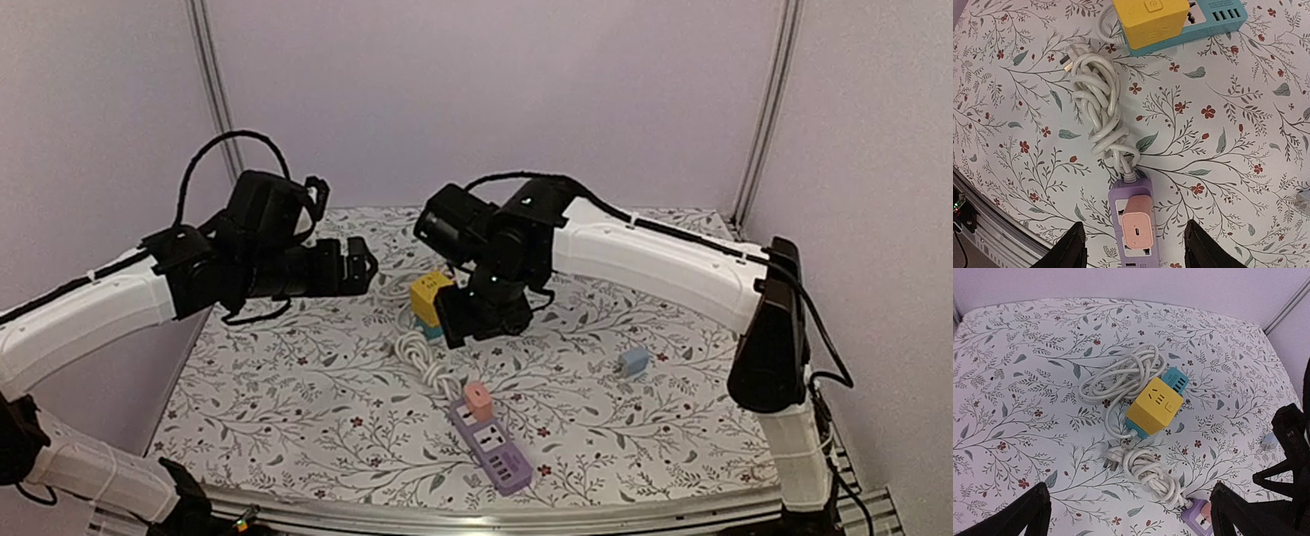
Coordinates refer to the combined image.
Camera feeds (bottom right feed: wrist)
Horizontally, the loose white three-pin plug at pixel (1112, 459) is offset from the gripper to the left.
For the fingertips to be even with the yellow-and-teal cube socket at pixel (1154, 402), the arm must advance 183 mm.
To line the gripper up with the yellow-and-teal cube socket at pixel (1154, 402), it needs to move 34 mm right.
